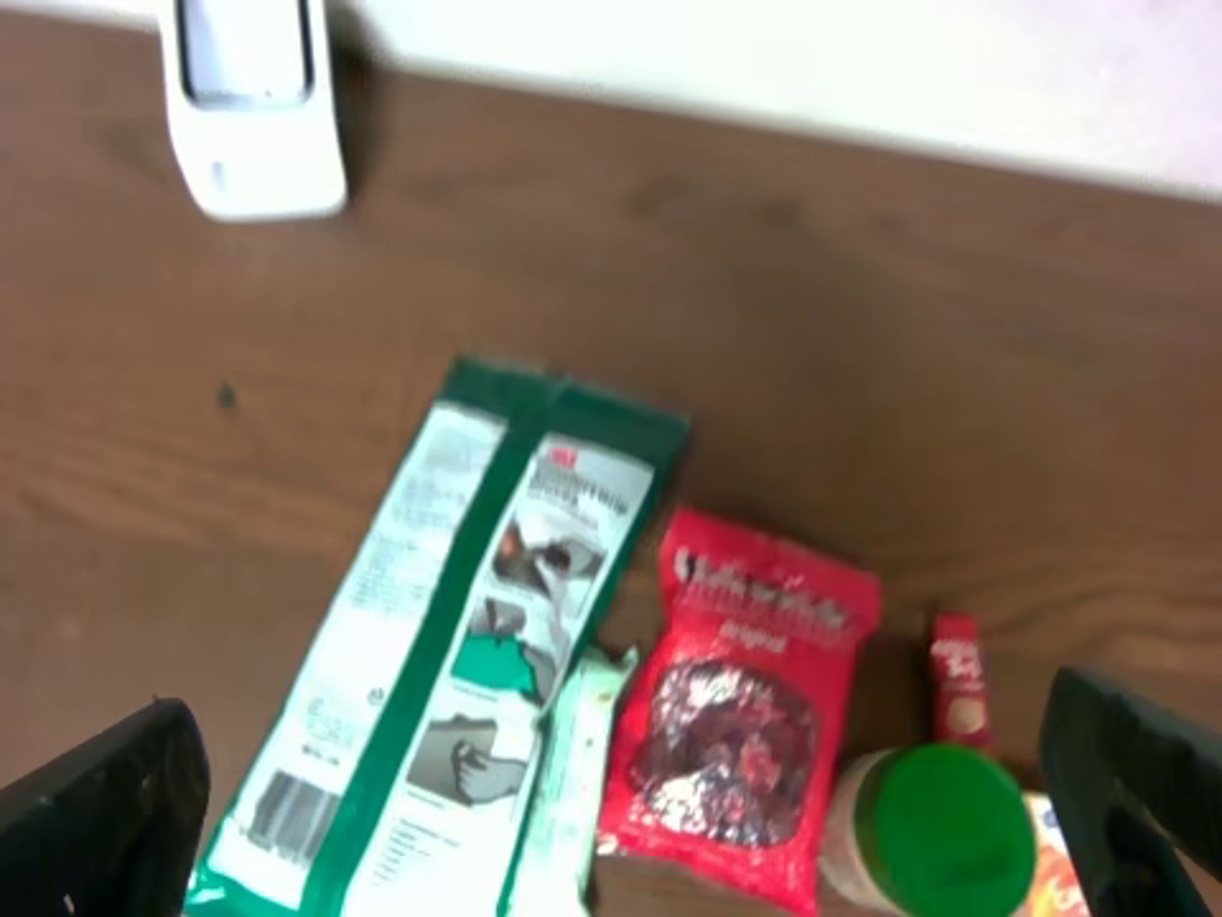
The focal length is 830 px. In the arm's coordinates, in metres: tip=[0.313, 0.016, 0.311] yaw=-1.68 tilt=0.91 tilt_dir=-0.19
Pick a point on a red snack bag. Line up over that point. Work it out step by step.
Red snack bag: pixel (726, 739)
Where the gripper would land: (536, 846)
Error right in the picture: about 0.085 m
Error up in the picture: about 0.044 m
Picture right, in the arm's axes = (cos(yaw), sin(yaw)) = (cos(-1.68), sin(-1.68)) = (-0.109, -0.994)
Picture up, in the arm's axes = (-sin(yaw), cos(yaw)) = (0.994, -0.109)
Move = error right * picture right + error up * picture up = 0.085 * (-0.109, -0.994) + 0.044 * (0.994, -0.109) = (0.034, -0.089) m
Goal = tip + move = (0.313, 0.016) + (0.034, -0.089) = (0.347, -0.073) m
Distance to move = sqrt(0.034^2 + (-0.089)^2) = 0.095 m
Lined up to begin with (within 0.02 m)? 0.095 >= 0.02, so no
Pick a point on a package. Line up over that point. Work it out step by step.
Package: pixel (370, 826)
Where the gripper would land: (536, 846)
Error right in the picture: about -0.070 m
Error up in the picture: about 0.006 m
Picture right, in the arm's axes = (cos(yaw), sin(yaw)) = (cos(-1.68), sin(-1.68)) = (-0.109, -0.994)
Picture up, in the arm's axes = (-sin(yaw), cos(yaw)) = (0.994, -0.109)
Move = error right * picture right + error up * picture up = -0.070 * (-0.109, -0.994) + 0.006 * (0.994, -0.109) = (0.014, 0.069) m
Goal = tip + move = (0.313, 0.016) + (0.014, 0.069) = (0.327, 0.085) m
Distance to move = sqrt(0.014^2 + 0.069^2) = 0.070 m
Lined up to begin with (within 0.02 m)? 0.070 >= 0.02, so no
